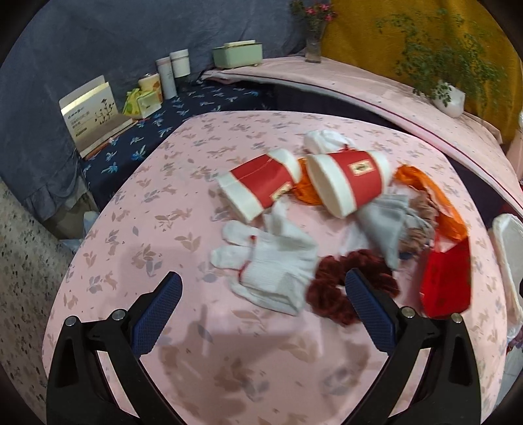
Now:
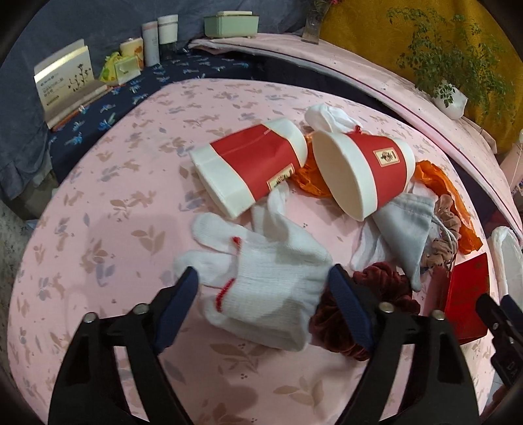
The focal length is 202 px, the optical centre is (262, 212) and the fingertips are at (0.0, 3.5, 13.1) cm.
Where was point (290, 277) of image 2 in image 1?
[289, 259]
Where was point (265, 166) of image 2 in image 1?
[269, 185]
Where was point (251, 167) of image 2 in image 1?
[259, 186]
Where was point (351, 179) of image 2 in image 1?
[331, 189]
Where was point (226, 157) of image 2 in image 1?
[242, 180]
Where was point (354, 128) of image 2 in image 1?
[343, 147]
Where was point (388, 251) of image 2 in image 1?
[369, 241]
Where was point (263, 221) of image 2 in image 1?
[271, 224]
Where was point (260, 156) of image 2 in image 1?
[265, 178]
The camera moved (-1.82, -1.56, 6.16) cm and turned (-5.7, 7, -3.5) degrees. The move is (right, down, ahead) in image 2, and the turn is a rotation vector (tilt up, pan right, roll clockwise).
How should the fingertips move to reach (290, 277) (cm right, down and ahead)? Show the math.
In image 1: (289, 259)
Lens distortion: small
Corrected for the turn = (289, 259) rotated by (5.7, -7, 3.5) degrees = (262, 239)
Shift in y = 239 - 277 = -38 px
Pixels from centre = 239 - 212 = 27 px
Depth = (focal length * move down - pixels from centre * move ahead) / shift = (202 * (-1.56) - 27 * 6.16) / (-38) = (-315.12 - 166.32) / (-38) = -481.44 / (-38) = 12.7 cm
Right of the camera ≈ 1.8 cm
Down from the camera ≈ 4.3 cm
Offset = (right, down, depth) - fingertips = (1.8, 4.3, 12.7) - (0.0, 3.5, 13.1) = (1.8, 0.8, -0.4) cm
If I closed now, would that point be between the fingertips? yes
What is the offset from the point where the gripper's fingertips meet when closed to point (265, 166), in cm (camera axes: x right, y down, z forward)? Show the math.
In image 1: (269, 185)
Lens distortion: small
Corrected for the turn = (269, 185) rotated by (5.7, -7, 3.5) degrees = (246, 164)
Shift in x = 246 - 265 = -19 px
Pixels from centre = 246 - 262 = -16 px
Depth = (focal length * move right - pixels from centre * move ahead) / shift = (202 * (-1.82) - (-16) * 6.16) / (-19) = (-367.64 - (-98.56)) / (-19) = -269.08 / (-19) = 14.2 cm
Right of the camera = (x - centre x) * depth / focal length = (265 - 262) * 14.2 / 202 = 0.2 cm
Down from the camera = (y - centre y) * depth / focal length = (166 - 212) * 14.2 / 202 = -3.2 cm
Offset = (right, down, depth) - fingertips = (0.2, -3.2, 14.2) - (0.0, 3.5, 13.1) = (0.2, -6.7, 1.1) cm
If I closed now, would that point be between the fingertips? no
